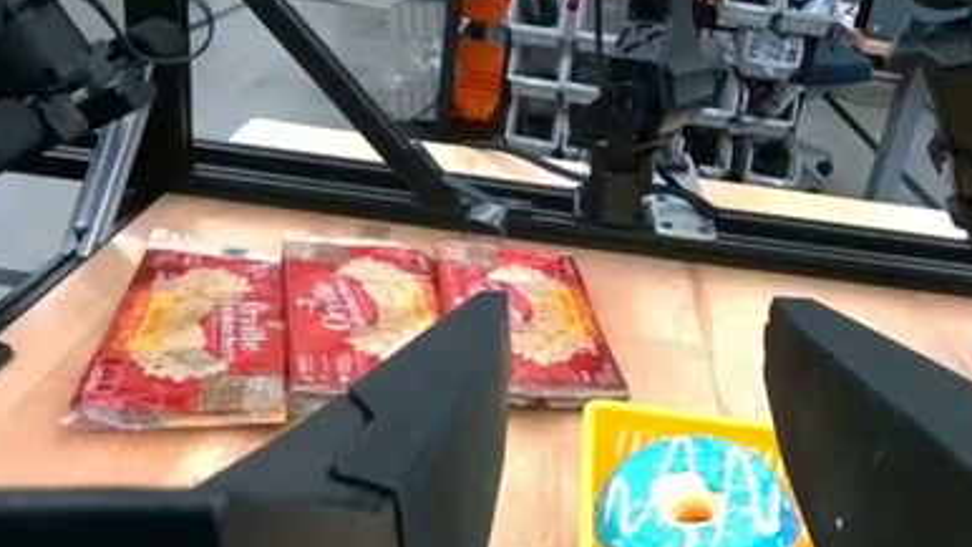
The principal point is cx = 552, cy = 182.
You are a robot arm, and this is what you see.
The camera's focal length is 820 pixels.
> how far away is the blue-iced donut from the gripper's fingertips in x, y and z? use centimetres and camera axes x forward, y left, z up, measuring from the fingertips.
(21.6, -4.7, -11.7)
